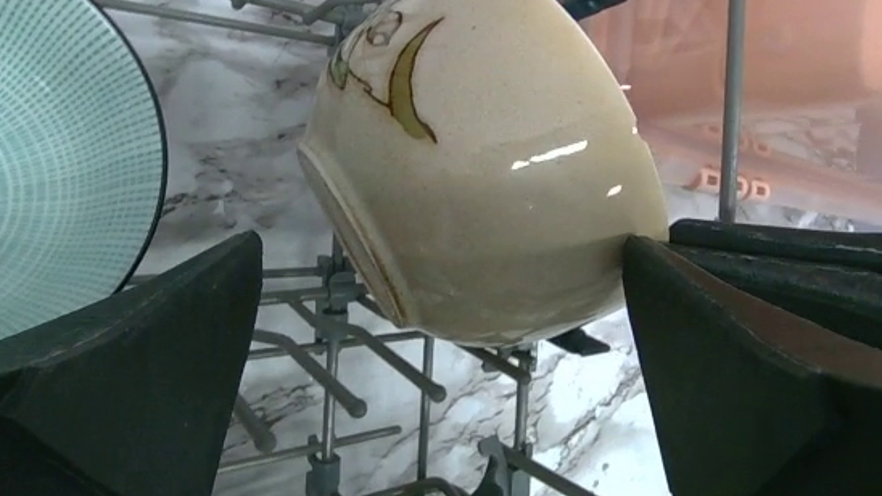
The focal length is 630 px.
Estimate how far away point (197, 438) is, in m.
0.11
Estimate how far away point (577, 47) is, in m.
0.14
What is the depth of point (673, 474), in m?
0.12
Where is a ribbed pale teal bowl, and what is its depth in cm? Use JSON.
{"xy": [58, 157], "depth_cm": 18.1}
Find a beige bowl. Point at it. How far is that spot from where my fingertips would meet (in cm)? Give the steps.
Where the fingertips would meet: at (441, 248), depth: about 14.9 cm
Beige bowl: at (477, 161), depth: about 13.9 cm
Ahead = object depth - fingertip depth = 13.9 - 14.9 = -1.0 cm
Right of the fingertips: about 0.8 cm
Down from the fingertips: about -2.0 cm
Distance = sqrt(ahead^2 + right^2 + down^2) = sqrt((-1.0)^2 + 0.8^2 + (-2.0)^2) = 2.4 cm
